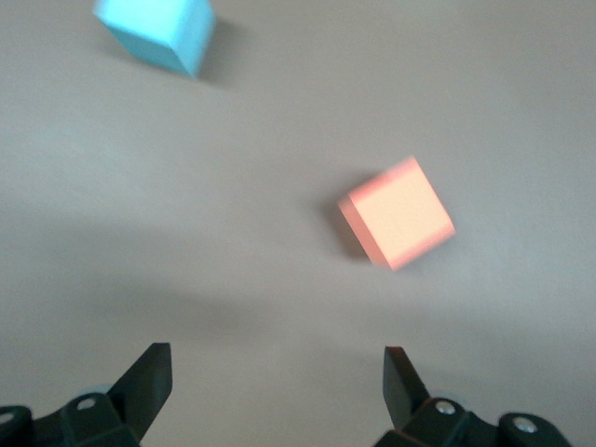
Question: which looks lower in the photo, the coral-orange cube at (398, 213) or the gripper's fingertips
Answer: The gripper's fingertips.

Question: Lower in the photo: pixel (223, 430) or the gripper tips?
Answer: Pixel (223, 430).

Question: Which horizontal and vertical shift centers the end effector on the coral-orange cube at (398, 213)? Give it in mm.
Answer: Right: 83 mm, up: 63 mm.

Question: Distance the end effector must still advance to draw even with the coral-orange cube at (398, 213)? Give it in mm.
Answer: 111 mm.

